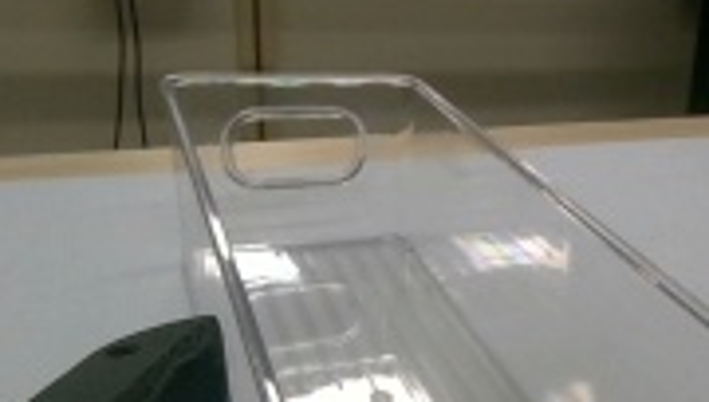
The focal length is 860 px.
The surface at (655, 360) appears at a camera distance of eight inches.
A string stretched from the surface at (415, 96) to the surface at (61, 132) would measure fifty-one inches.
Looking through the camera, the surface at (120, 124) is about sixty-two inches away.
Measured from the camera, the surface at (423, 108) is fourteen inches away.
